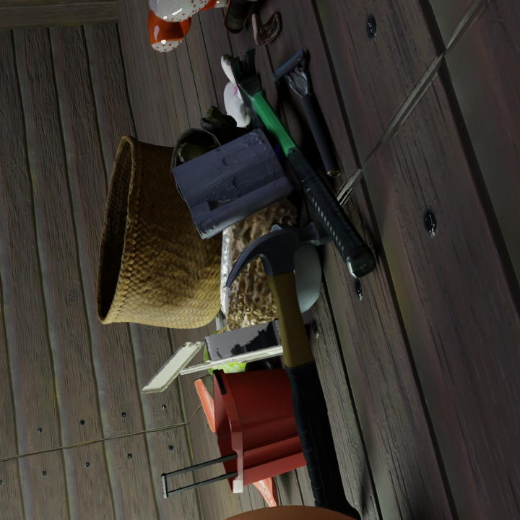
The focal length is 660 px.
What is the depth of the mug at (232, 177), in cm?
69.2
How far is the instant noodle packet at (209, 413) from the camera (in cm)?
108.4
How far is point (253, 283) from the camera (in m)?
0.829
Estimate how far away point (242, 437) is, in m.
0.819
